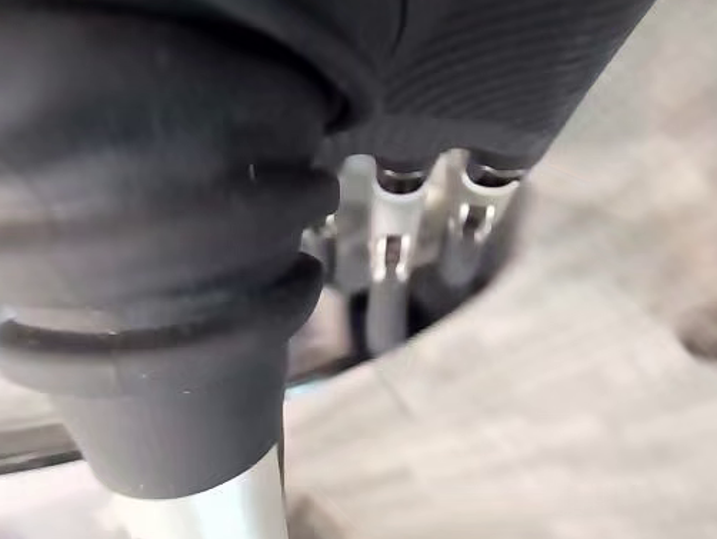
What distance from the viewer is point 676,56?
1.555 ft

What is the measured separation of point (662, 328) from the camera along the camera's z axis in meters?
0.561

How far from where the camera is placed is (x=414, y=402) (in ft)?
2.924

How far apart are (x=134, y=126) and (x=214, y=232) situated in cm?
2.2

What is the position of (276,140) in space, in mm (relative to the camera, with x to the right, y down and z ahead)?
(-13, -20, 69)

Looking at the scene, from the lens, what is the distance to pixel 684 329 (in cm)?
54.6

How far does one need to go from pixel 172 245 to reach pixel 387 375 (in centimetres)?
88.0

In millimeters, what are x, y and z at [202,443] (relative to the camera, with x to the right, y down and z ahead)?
(-36, 40, 95)

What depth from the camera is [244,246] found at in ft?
0.242

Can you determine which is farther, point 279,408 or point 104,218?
point 279,408

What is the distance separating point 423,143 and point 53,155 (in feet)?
0.227

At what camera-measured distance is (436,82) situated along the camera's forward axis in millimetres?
88

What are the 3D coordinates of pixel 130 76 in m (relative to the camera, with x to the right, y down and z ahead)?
(-0.036, -0.030, 0.068)

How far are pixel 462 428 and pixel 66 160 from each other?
34.41 inches

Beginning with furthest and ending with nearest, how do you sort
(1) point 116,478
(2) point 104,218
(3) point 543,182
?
(3) point 543,182 > (1) point 116,478 > (2) point 104,218

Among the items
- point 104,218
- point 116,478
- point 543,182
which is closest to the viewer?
point 104,218

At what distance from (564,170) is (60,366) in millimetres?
612

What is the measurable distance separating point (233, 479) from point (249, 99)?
8.9 cm

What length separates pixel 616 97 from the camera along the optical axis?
518mm

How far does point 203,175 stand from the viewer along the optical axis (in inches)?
2.62

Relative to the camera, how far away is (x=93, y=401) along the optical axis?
0.083m

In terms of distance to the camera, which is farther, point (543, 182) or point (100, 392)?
point (543, 182)

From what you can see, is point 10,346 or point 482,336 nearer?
point 10,346
